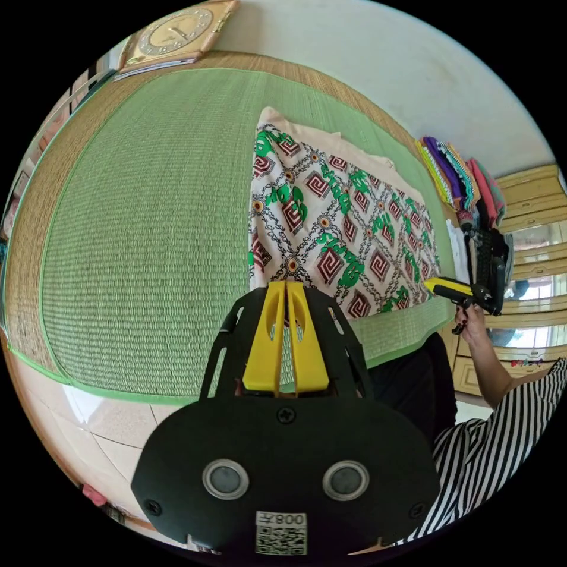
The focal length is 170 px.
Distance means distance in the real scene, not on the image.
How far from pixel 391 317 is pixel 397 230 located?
20.0 cm

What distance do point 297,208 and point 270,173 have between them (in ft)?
0.221

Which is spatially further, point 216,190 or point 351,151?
point 351,151

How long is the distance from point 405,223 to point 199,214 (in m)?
0.449

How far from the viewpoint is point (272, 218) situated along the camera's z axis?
20.6cm

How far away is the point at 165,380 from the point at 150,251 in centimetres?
15.2

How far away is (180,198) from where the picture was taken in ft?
0.590

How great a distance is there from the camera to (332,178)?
10.06 inches

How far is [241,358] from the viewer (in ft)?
0.229

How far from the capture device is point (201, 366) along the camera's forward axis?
169 millimetres

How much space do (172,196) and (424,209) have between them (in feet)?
2.213

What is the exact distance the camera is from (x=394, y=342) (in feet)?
0.870

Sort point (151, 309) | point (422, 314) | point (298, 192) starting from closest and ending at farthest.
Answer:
point (151, 309), point (298, 192), point (422, 314)

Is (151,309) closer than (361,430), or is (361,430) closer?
(361,430)

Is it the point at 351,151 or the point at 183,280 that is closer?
the point at 183,280

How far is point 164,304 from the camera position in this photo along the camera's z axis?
163mm

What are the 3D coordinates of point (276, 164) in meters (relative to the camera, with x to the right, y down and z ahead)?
(-0.011, -0.175, 0.212)

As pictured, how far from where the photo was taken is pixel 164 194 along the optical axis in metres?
0.171

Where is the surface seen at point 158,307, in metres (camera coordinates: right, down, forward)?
(-0.143, 0.026, 0.159)

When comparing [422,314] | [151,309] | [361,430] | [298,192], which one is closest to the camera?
[361,430]

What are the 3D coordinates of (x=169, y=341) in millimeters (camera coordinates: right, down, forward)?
(-131, 65, 158)

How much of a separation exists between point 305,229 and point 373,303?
166 mm

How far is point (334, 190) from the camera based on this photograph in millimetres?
251
